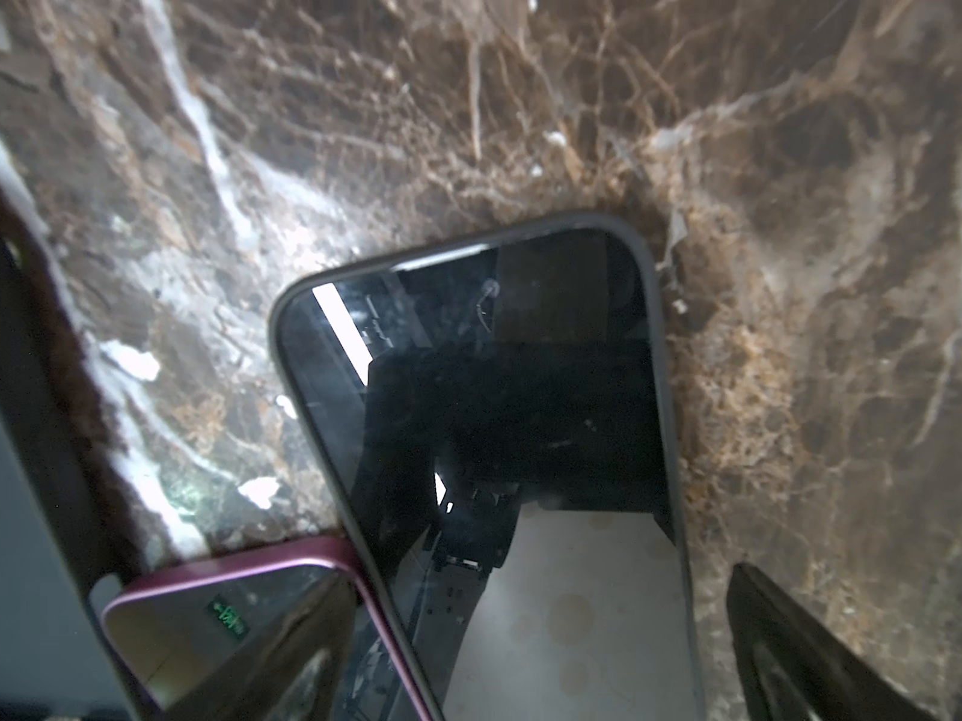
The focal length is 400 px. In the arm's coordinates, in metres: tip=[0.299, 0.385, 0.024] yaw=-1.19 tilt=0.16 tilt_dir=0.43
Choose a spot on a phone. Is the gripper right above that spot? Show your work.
Phone: at (493, 406)
Going straight down, the gripper lands at: (536, 552)
Offset right in the image ≈ -0.009 m
Offset up in the image ≈ 0.039 m
Image right, in the arm's axes = (cos(yaw), sin(yaw)) = (cos(-1.19), sin(-1.19)) = (0.372, -0.928)
Image up, in the arm's axes = (-sin(yaw), cos(yaw)) = (0.928, 0.372)
Move = offset right * image right + offset up * image up = -0.009 * (0.372, -0.928) + 0.039 * (0.928, 0.372) = (0.033, 0.023) m
Target = tip + move = (0.299, 0.385) + (0.033, 0.023) = (0.332, 0.408) m
Distance to move = sqrt(0.033^2 + 0.023^2) = 0.040 m
Lined up (within 0.02 m)? 0.040 >= 0.02, so no
